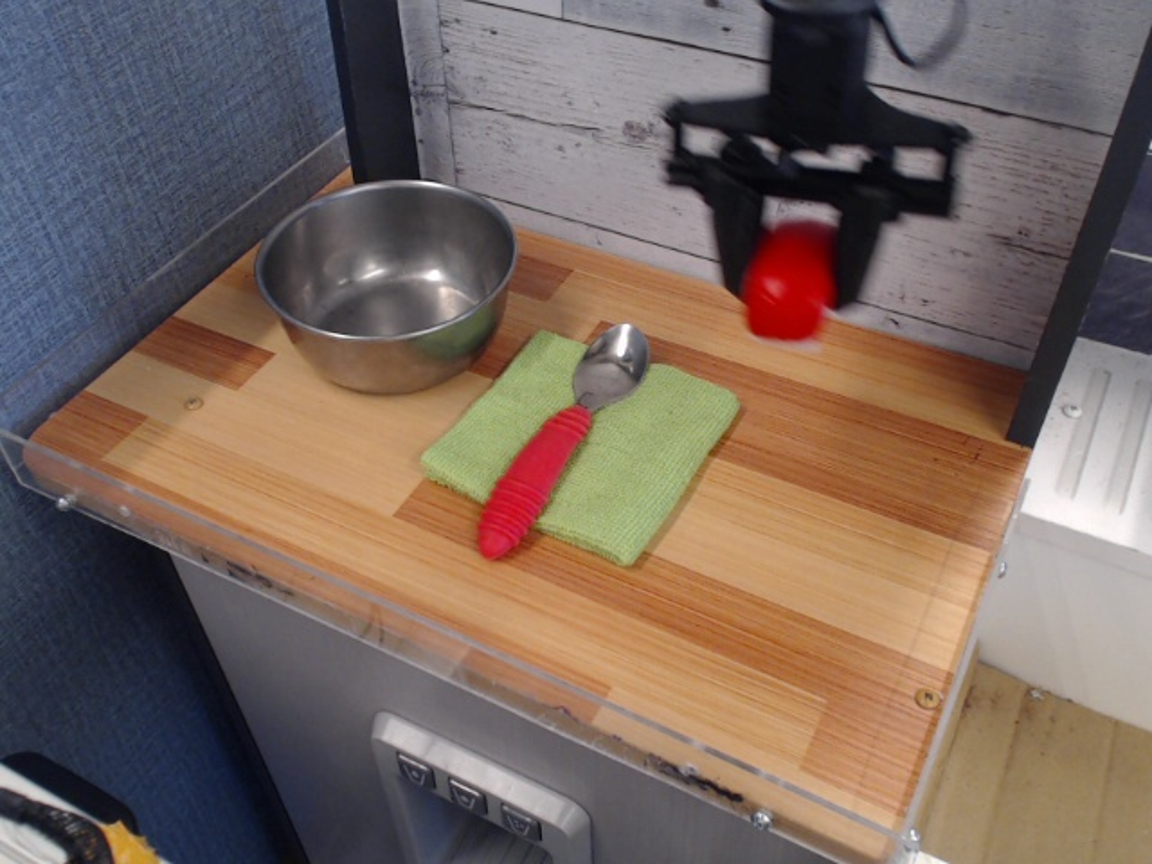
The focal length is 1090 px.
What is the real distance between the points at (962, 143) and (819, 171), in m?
0.048
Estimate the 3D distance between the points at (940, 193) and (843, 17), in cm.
7.1
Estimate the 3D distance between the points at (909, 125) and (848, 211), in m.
0.034
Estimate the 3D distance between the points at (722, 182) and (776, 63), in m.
0.046
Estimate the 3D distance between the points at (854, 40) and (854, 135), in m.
0.033
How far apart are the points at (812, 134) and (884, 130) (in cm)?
2.4
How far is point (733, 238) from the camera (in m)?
0.396
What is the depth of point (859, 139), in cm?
36.0
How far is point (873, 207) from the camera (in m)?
0.368
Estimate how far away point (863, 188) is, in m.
0.366
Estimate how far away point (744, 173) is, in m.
0.384
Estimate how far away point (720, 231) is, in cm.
39.6
